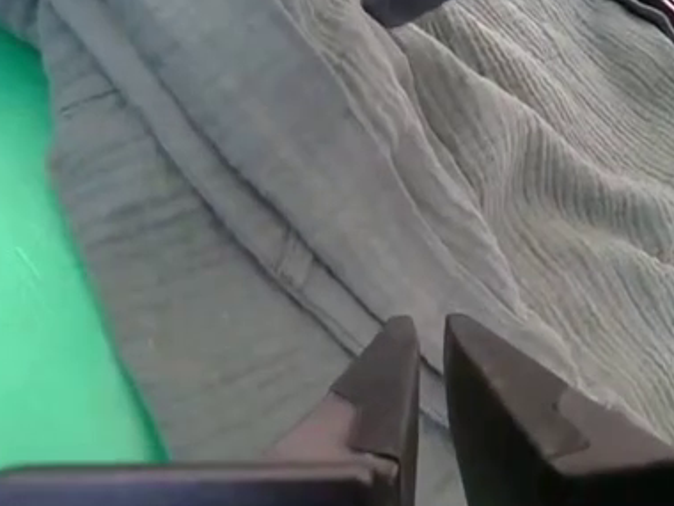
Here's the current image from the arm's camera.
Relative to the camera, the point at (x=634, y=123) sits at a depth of 323 mm.
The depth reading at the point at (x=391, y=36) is 219 mm.
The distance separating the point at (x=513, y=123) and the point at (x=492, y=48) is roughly 67 mm.
